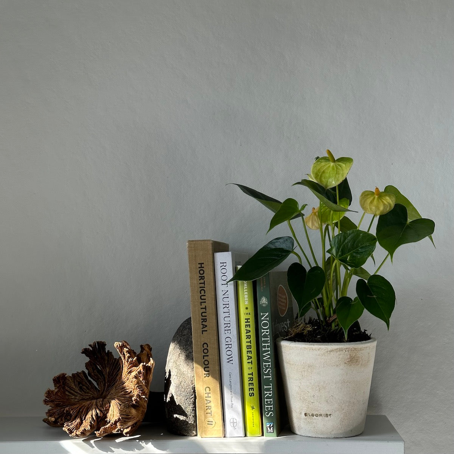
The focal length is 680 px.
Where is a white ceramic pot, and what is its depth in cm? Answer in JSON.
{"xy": [327, 386], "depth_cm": 79.1}
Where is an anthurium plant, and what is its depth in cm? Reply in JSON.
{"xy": [338, 245], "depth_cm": 77.5}
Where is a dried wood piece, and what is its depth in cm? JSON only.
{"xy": [102, 392], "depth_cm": 86.5}
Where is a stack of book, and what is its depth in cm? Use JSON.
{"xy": [236, 343], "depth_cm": 82.6}
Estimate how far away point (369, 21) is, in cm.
97.5
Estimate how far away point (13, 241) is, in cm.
100.3
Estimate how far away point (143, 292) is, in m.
0.98
